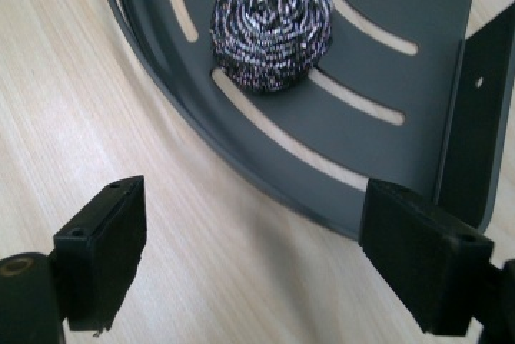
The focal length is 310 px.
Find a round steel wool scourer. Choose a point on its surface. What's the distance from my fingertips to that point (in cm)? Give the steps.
Where the fingertips would meet: pixel (247, 190), depth: about 11.2 cm
Round steel wool scourer: pixel (271, 33), depth: about 13.7 cm
Ahead = object depth - fingertip depth = 13.7 - 11.2 = 2.5 cm
Right of the fingertips: about 1.3 cm
Down from the fingertips: about -6.7 cm
Straight-line distance = sqrt(ahead^2 + right^2 + down^2) = sqrt(2.5^2 + 1.3^2 + (-6.7)^2) = 7.3 cm
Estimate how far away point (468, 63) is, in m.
0.16
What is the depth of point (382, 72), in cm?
17.2
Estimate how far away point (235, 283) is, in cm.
16.9
